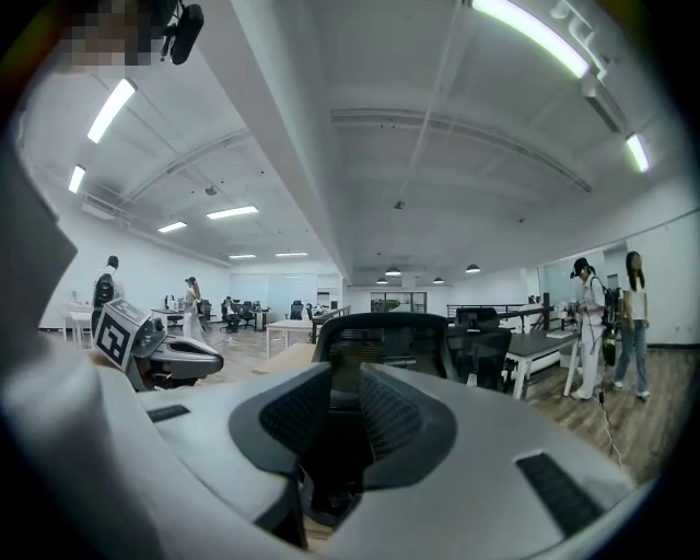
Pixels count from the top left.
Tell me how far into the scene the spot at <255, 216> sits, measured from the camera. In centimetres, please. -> Approximately 396.4 cm
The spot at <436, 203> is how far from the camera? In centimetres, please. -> Approximately 326.3 cm
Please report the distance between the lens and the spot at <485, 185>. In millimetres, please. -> Approximately 2452 mm
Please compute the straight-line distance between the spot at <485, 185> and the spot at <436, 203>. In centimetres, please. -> Approximately 109.5 cm
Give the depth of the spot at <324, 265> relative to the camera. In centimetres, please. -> Approximately 561.5 cm
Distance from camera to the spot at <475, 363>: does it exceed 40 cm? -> Yes
